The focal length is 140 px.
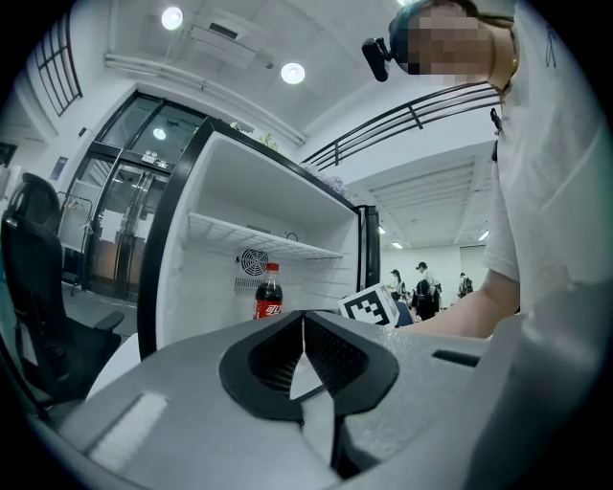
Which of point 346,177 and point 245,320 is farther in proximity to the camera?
point 346,177

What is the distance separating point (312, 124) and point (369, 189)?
8.642 feet

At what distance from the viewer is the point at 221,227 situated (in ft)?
0.686

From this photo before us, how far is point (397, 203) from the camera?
2.743 metres

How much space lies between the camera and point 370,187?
243.2cm

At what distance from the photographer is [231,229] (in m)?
0.216

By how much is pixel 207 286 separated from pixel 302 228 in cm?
33.7

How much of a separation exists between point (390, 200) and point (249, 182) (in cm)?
316.4

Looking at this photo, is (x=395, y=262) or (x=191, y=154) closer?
(x=191, y=154)

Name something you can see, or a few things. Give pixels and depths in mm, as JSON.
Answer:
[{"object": "bottle", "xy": [270, 293], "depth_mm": 297}]

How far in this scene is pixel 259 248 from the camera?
0.360 metres

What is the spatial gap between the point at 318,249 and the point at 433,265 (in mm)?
6024

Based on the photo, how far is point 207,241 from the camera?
0.307 m

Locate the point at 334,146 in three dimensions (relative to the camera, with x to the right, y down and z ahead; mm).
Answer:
(606, -2043, 2690)

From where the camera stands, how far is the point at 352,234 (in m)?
0.387

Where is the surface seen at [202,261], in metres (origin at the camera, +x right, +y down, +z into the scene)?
(-0.248, 0.044, 0.303)

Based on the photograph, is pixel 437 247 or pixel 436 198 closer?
pixel 436 198

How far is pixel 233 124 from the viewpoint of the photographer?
18.7 cm
